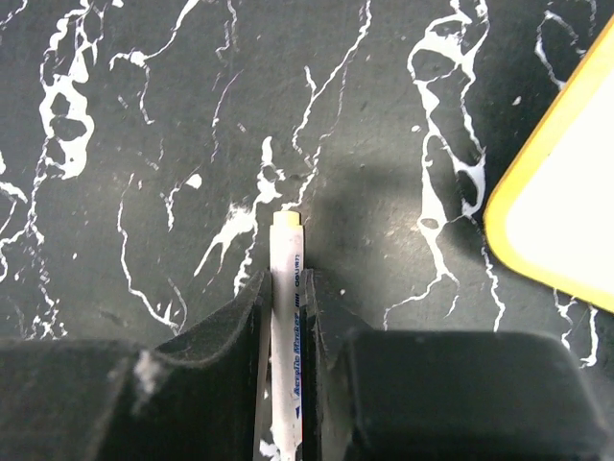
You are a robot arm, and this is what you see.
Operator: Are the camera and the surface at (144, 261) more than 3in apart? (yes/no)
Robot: yes
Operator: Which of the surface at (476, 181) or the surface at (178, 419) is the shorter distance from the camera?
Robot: That's the surface at (178, 419).
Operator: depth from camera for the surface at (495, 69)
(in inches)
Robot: Its depth is about 5.7in.
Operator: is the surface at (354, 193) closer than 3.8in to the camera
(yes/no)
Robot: no
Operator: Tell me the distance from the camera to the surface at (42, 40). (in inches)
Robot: Looks like 6.4in.
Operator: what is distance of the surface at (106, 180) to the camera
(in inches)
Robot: I'd estimate 6.4in.
